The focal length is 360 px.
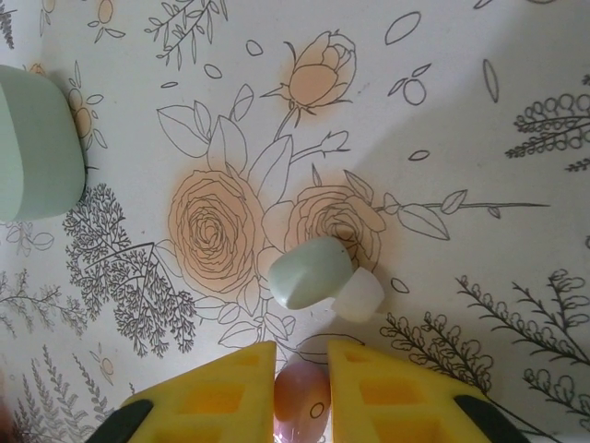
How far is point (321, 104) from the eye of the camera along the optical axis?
0.089 meters

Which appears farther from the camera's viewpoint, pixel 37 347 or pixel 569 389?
pixel 37 347

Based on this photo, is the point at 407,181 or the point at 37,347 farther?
the point at 37,347

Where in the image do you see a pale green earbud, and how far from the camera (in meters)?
(310,271), 0.080 meters

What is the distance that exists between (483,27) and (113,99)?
120 millimetres

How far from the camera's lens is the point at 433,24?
0.241 ft

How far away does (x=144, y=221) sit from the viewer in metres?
0.129

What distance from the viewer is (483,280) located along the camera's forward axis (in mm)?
75

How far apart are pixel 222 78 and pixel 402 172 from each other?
59 millimetres

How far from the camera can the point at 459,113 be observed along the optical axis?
0.240ft

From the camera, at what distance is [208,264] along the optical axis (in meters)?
0.115

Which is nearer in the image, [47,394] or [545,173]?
[545,173]

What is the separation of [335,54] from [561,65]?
1.79 inches

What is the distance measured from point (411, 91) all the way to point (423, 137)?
0.010 metres

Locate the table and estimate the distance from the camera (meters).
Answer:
[479,138], 0.072 meters

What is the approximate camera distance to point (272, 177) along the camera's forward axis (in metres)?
0.099

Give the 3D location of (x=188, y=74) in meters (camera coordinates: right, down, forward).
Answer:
(-0.034, -0.045, 0.110)

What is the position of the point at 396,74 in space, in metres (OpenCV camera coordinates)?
(0.022, -0.032, 0.079)

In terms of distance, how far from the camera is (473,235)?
7.5 centimetres

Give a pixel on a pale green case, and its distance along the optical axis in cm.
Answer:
[35,138], 12.5 cm
